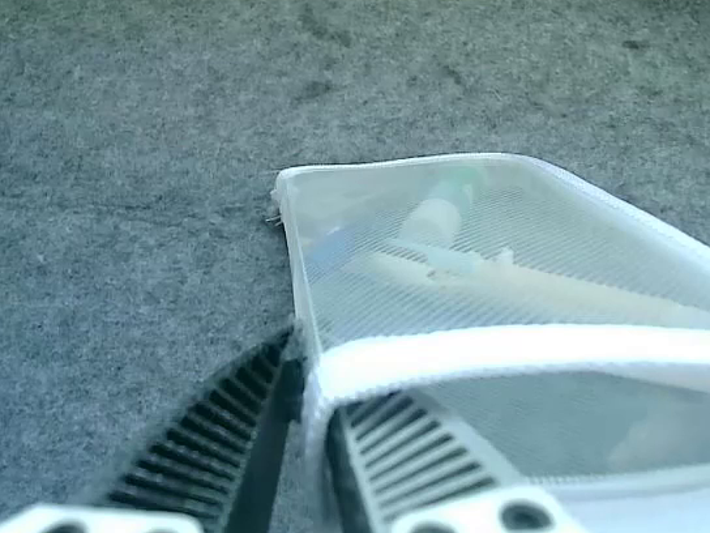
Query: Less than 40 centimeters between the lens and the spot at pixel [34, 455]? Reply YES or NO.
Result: YES.
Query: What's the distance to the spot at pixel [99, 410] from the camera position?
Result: About 26.4 centimeters from the camera.
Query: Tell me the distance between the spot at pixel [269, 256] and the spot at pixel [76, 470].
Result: It comes to 12.6 centimeters.
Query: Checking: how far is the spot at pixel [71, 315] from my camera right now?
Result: Around 27.7 centimeters.
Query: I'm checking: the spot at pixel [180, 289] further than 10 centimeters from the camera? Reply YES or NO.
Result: YES.
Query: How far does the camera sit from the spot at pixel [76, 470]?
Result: Roughly 25.6 centimeters from the viewpoint.
